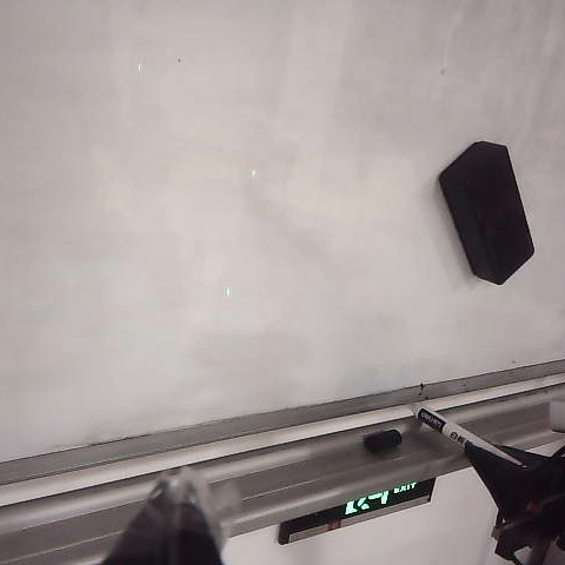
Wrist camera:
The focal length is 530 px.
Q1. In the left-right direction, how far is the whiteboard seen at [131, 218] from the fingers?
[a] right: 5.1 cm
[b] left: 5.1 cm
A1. [b]

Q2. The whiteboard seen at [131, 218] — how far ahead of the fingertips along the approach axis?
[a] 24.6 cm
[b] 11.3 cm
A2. [a]

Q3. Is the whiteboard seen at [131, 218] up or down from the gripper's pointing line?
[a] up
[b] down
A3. [b]

